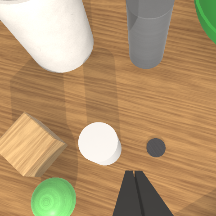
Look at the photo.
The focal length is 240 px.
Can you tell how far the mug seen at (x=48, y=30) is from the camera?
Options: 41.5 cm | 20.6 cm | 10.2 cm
20.6 cm
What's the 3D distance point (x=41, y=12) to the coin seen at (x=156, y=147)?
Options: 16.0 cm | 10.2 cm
16.0 cm
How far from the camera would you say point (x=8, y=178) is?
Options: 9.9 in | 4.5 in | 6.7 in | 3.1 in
9.9 in
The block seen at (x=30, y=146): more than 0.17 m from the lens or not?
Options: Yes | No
Yes
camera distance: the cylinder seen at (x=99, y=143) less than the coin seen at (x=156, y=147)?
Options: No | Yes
Yes
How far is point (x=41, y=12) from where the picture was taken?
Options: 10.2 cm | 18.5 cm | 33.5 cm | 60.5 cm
18.5 cm
